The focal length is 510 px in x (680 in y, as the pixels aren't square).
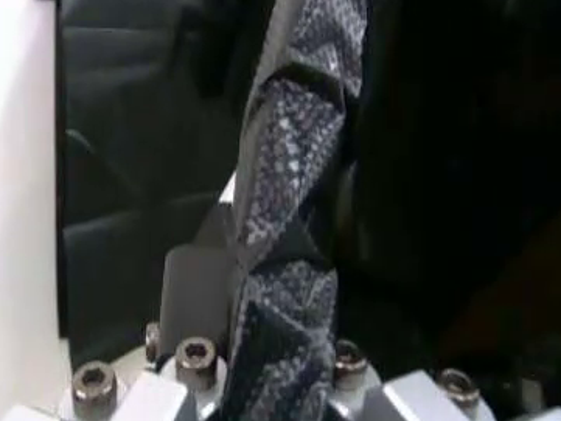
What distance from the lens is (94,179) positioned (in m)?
0.404

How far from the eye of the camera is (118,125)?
16.03 inches

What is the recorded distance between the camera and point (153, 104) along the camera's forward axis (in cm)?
42.4

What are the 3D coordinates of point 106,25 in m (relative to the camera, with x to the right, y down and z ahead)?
(-0.138, -0.110, 0.385)

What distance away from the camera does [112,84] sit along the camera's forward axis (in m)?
0.397

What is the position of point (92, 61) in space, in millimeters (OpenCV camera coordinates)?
(-149, -89, 382)

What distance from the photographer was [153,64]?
416 millimetres

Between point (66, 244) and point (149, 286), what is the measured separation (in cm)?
9.6

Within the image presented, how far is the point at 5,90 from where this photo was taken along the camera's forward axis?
400mm

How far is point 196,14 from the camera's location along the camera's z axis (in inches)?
16.99

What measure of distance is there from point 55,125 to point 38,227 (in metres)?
0.077

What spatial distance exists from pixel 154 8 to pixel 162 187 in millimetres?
117

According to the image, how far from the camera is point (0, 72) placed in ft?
1.294

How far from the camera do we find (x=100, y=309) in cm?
43.3

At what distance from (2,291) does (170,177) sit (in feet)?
0.589

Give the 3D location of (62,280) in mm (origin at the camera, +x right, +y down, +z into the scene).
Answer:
(-206, 50, 450)
